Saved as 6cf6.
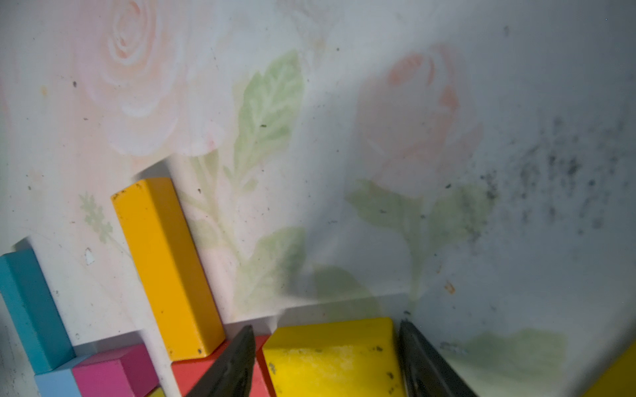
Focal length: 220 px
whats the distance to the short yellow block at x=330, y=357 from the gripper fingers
9mm
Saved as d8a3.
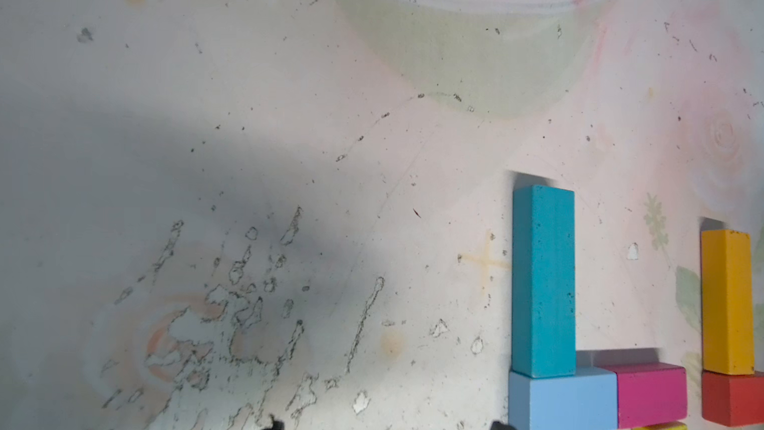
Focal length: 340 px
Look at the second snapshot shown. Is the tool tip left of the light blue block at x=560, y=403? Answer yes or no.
yes
